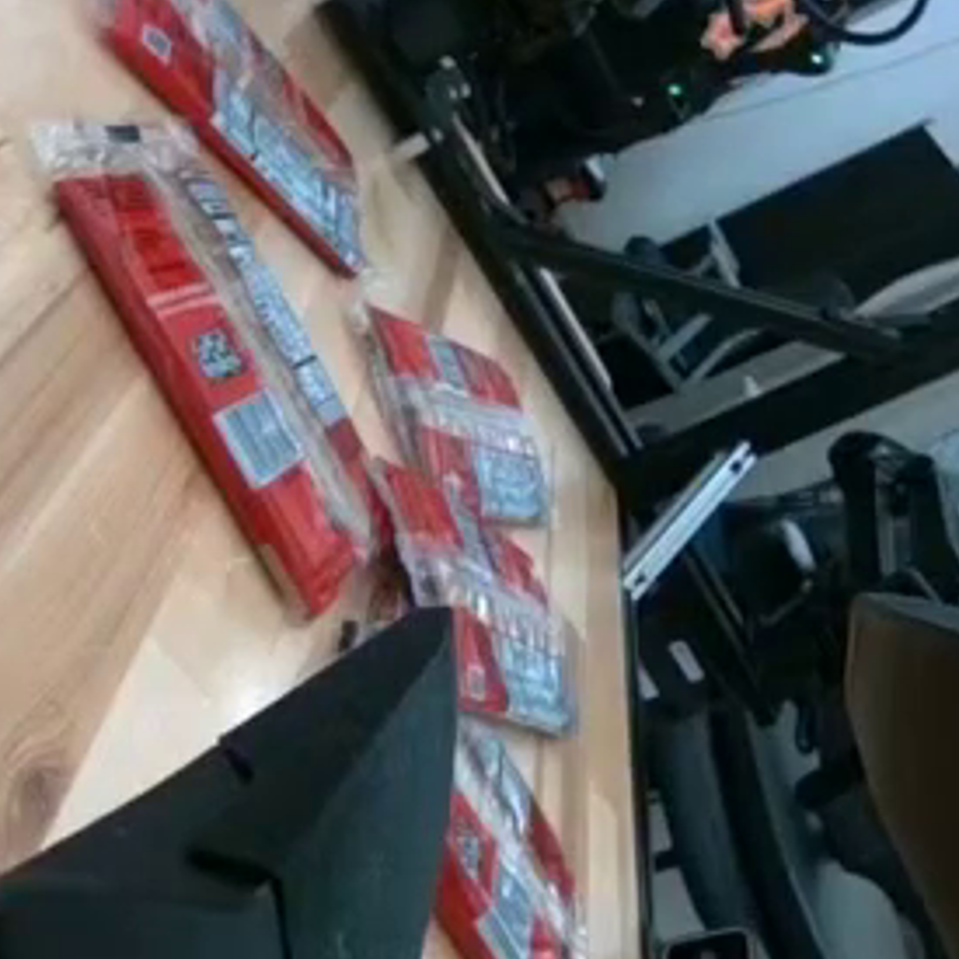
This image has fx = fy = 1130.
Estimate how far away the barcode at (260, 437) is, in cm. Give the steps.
Physical size ≈ 2.9 cm
Opposite edges: (242, 401), (279, 475)
Size in the image = √((279 − 242)² + (475 − 401)²) = 83 px
Depth = focal length × physical size ÷ size in the image = 1130 × 2.9 ÷ 83 = 39.5 cm
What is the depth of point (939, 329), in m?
0.85
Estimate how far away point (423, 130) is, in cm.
76.5
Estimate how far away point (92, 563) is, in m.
0.31
